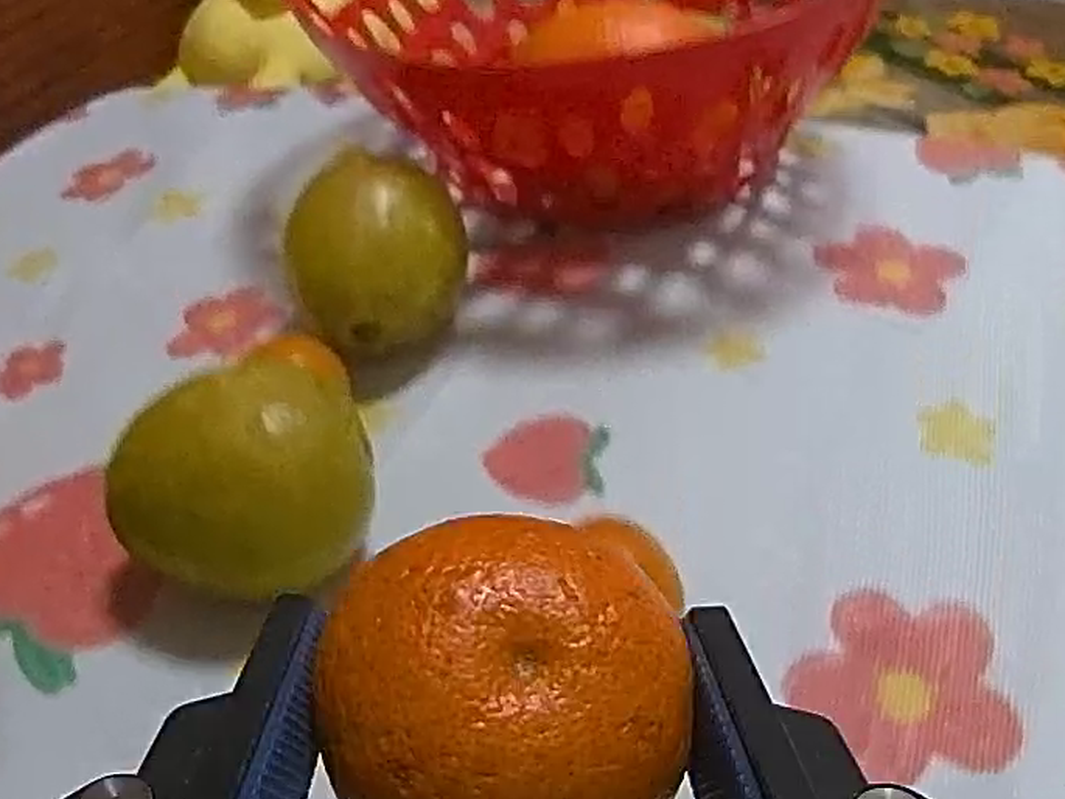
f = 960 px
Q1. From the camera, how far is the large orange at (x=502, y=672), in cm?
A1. Close to 9.4 centimetres.

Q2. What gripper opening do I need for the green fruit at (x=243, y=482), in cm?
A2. Something like 6.2 centimetres.

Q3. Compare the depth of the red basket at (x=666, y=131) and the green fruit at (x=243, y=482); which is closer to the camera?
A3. The closer one is the green fruit.

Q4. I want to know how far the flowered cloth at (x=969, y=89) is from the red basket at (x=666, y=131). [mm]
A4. About 941 millimetres.

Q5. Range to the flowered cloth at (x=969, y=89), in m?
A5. It's about 1.026 metres away.

